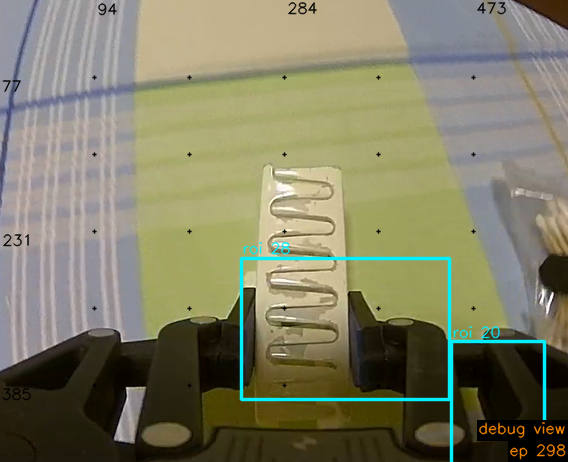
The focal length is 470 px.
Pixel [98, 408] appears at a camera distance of 3 inches.
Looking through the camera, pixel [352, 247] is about 8 inches away.
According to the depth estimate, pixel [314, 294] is 6 inches from the camera.
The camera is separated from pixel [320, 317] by 5 inches.
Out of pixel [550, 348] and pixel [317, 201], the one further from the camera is pixel [317, 201].
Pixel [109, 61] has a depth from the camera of 9 inches.
